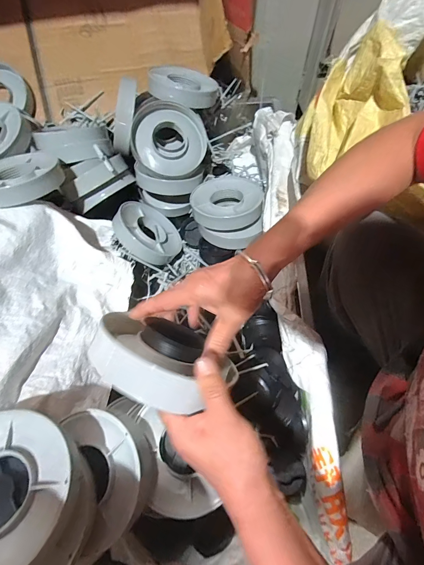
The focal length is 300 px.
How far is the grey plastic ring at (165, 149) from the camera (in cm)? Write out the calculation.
Opposite edges: (169, 101), (169, 178)
True size ≈ 16.8 cm
Size in pixels = 178 − 101 = 77 px
Distance from the camera = focal length × true size ÷ size in pixels = 300 × 16.8 ÷ 77 = 65.5 cm
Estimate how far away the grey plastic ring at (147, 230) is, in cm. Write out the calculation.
Opposite edges: (119, 206), (172, 260)
True size ≈ 16.6 cm
Size in pixels = √((172 − 119)² + (260 − 206)²) = 76 px
Distance from the camera = focal length × true size ÷ size in pixels = 300 × 16.6 ÷ 76 = 65.5 cm
